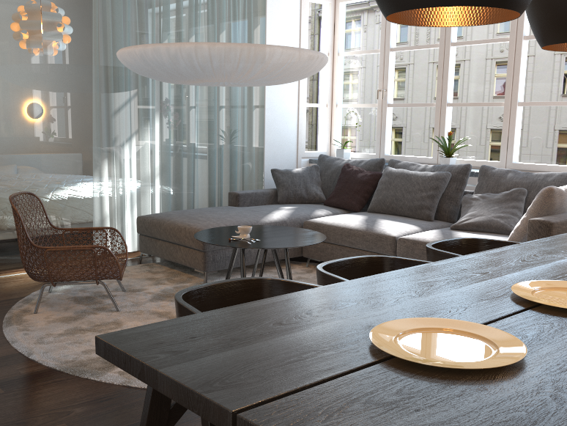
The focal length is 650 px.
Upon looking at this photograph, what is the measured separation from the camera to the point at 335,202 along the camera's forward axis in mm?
5828

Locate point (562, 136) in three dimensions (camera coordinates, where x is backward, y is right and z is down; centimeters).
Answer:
(-5785, 2453, -668)

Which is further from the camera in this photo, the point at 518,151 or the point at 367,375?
the point at 518,151

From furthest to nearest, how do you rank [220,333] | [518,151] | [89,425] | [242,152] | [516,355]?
[518,151] > [242,152] > [89,425] > [220,333] > [516,355]

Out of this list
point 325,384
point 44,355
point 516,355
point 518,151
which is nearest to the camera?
point 325,384

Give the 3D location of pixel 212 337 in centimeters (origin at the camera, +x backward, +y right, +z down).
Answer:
(-154, -17, 30)

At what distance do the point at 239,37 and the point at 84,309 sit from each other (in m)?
3.17

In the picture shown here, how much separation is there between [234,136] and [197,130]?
427mm

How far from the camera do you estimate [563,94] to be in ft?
189

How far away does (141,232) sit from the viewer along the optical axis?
5312 millimetres

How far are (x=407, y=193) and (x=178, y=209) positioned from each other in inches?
80.5

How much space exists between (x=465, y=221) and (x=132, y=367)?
3.69 metres

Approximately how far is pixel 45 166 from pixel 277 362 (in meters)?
4.11

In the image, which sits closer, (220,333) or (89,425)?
(220,333)

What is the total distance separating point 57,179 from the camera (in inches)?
200

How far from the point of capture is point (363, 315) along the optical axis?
175 cm

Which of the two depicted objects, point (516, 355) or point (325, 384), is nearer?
point (325, 384)

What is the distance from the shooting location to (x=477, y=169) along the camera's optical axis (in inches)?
225

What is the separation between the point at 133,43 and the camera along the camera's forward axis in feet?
17.7

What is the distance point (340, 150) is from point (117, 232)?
9.44ft

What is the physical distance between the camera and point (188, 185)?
592 centimetres

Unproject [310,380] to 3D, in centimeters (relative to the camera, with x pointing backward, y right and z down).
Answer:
(-129, 6, 34)

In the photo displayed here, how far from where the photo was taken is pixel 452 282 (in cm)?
214
